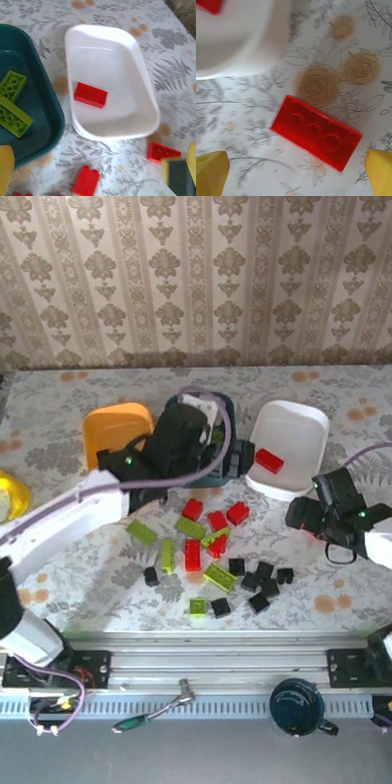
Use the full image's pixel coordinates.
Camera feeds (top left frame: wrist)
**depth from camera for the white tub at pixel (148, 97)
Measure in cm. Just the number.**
34.2

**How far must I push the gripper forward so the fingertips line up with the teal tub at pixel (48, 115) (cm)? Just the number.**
19.1

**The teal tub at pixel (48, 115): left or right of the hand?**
left

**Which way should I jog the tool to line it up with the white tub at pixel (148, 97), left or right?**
right

